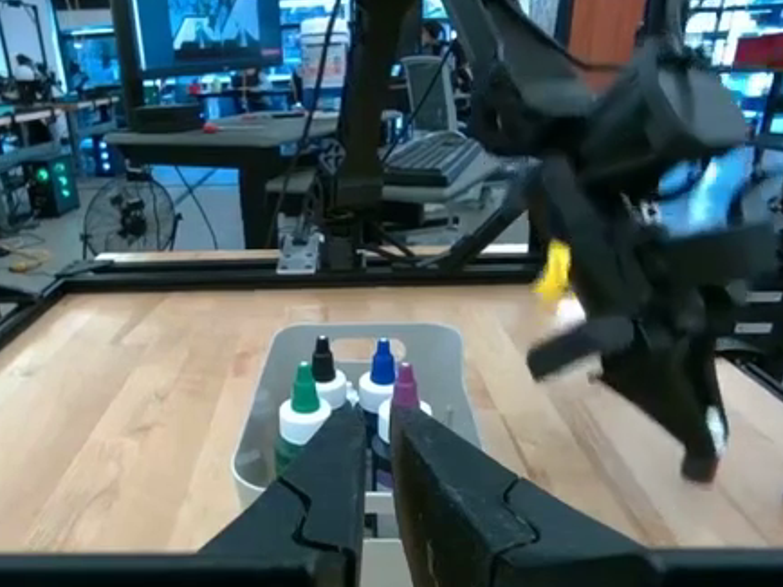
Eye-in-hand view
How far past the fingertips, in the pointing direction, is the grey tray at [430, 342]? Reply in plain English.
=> Along the tool axis, the grey tray at [430, 342] sits beyond the tool tip by 12.1in.
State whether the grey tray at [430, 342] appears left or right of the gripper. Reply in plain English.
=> To line up with the grey tray at [430, 342], the gripper must shift right.
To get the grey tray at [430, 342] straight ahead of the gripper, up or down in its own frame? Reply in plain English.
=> In the gripper's frame, pointing straight at the grey tray at [430, 342] requires the gripper to move down.
